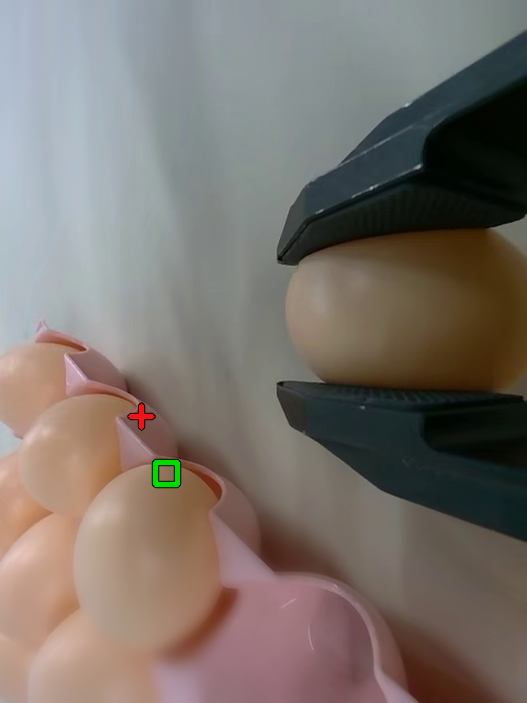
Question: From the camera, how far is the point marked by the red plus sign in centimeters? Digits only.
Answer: 14.6

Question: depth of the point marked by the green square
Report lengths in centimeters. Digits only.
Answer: 12.2

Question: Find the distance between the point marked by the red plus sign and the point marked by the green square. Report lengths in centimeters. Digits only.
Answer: 3.0

